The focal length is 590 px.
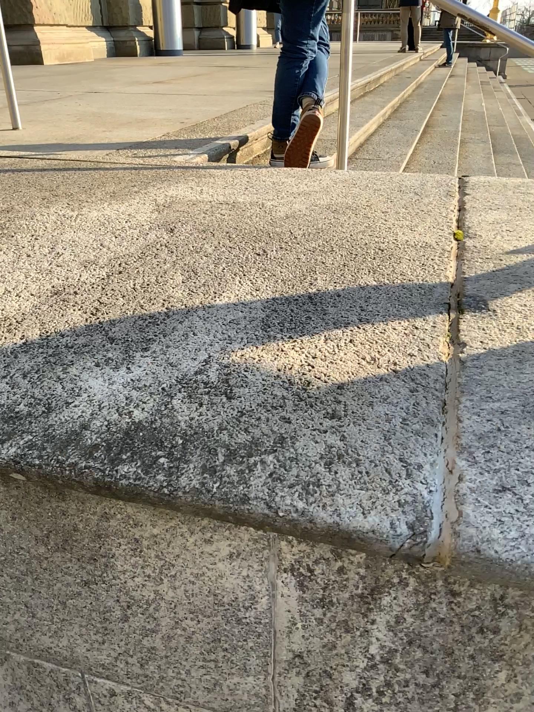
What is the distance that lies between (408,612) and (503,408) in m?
0.27

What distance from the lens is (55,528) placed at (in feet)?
2.69

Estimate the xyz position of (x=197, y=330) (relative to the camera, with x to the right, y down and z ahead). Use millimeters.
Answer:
(-93, -23, 800)

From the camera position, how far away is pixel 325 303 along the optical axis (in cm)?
87

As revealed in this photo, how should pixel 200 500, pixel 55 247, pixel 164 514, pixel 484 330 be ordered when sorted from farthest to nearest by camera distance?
1. pixel 55 247
2. pixel 484 330
3. pixel 164 514
4. pixel 200 500

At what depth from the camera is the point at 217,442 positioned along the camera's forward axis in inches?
23.7

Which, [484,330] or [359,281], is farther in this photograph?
[359,281]

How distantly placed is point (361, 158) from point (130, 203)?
2435 millimetres

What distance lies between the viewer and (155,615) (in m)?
0.85

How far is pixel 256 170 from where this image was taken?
1729 millimetres

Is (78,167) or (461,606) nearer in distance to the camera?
(461,606)

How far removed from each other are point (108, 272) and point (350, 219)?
1.70 feet

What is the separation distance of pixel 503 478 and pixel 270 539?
0.96 ft

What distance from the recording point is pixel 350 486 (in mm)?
542

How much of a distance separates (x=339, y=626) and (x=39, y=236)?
0.89 m

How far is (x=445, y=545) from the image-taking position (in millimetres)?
495

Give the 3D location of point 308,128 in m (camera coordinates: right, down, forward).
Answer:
(0.18, -0.90, 2.42)

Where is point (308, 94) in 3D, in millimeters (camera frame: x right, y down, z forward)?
(176, -1042, 2430)

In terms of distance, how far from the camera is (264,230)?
3.80 ft

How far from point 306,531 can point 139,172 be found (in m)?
1.40

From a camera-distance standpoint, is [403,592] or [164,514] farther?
[164,514]

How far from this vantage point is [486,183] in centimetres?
156

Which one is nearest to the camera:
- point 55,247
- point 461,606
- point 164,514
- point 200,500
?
point 200,500
